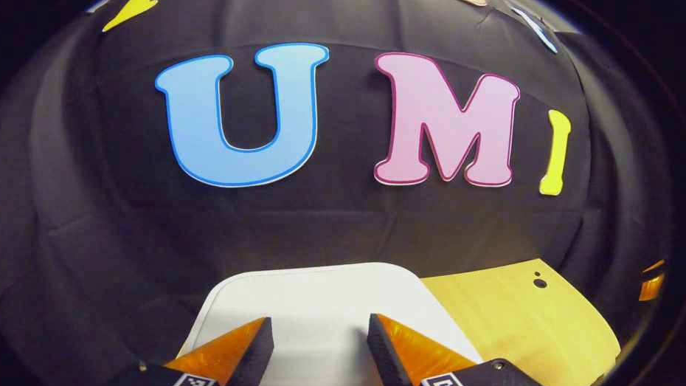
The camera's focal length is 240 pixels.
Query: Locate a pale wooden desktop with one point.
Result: Pale wooden desktop not found
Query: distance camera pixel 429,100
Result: 41.3 centimeters
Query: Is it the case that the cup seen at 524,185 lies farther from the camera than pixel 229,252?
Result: Can't see any cup
